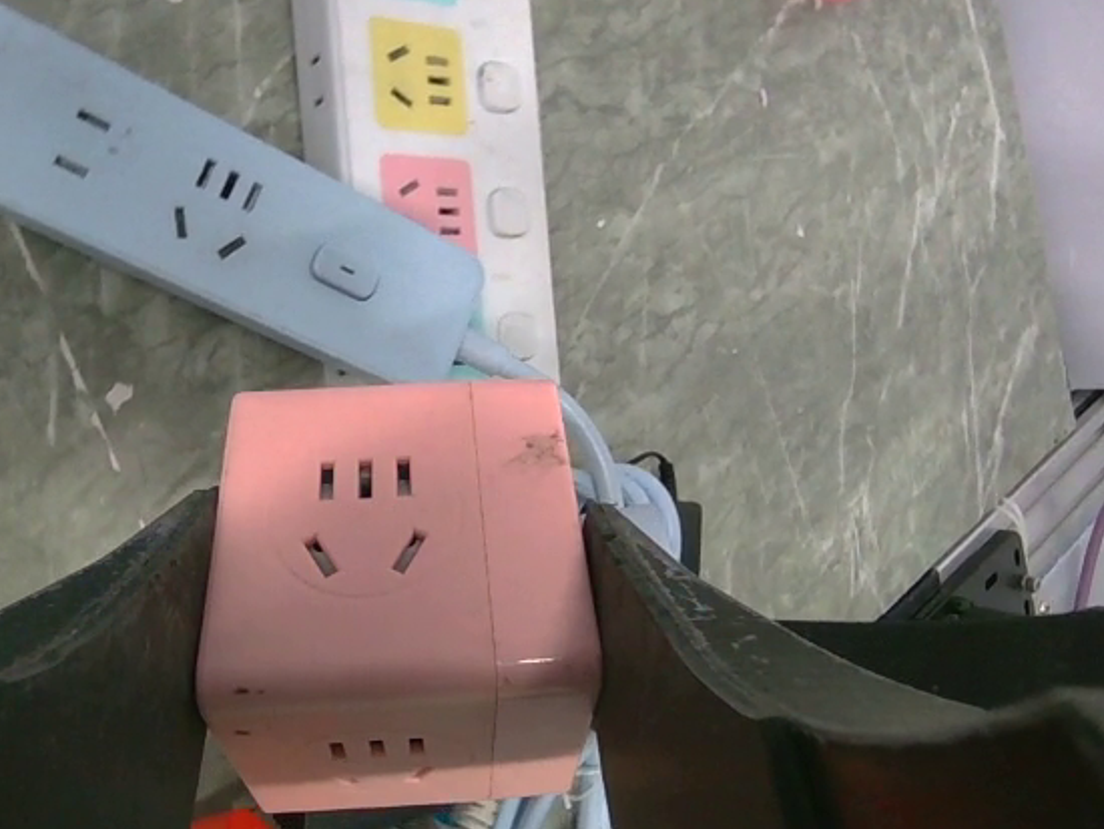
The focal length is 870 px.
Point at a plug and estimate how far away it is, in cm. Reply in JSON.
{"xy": [398, 663], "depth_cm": 12.3}
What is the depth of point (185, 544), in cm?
11.8
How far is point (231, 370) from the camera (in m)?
0.270
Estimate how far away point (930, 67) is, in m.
0.498
